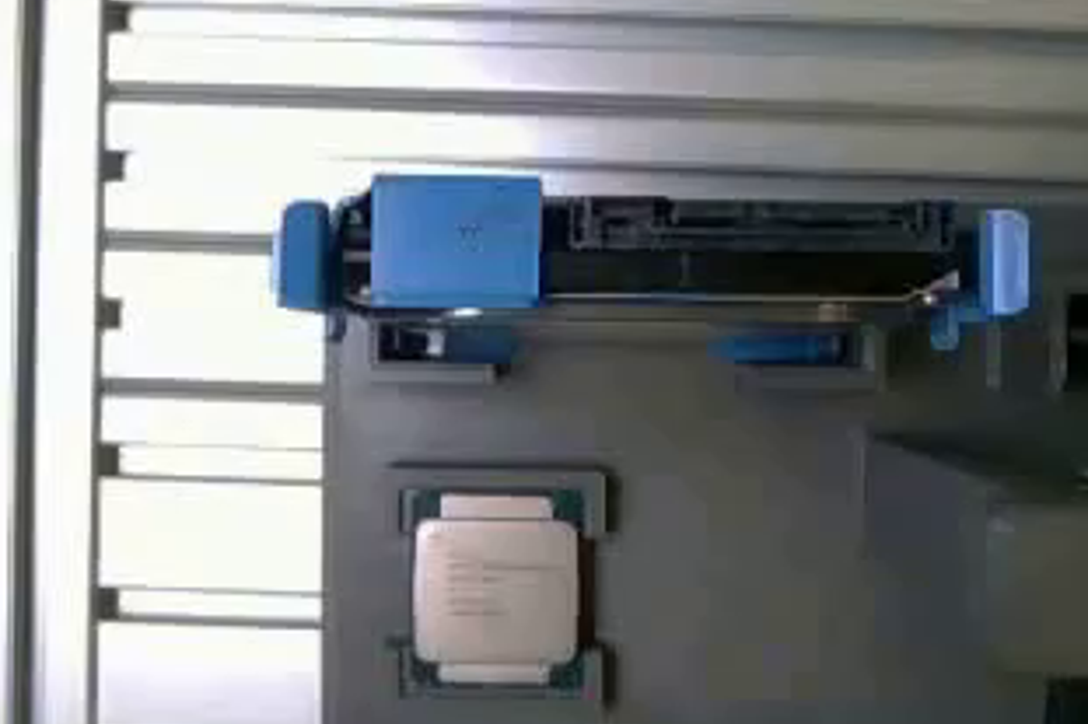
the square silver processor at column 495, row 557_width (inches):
1.7
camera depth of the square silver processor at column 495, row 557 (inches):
14.0
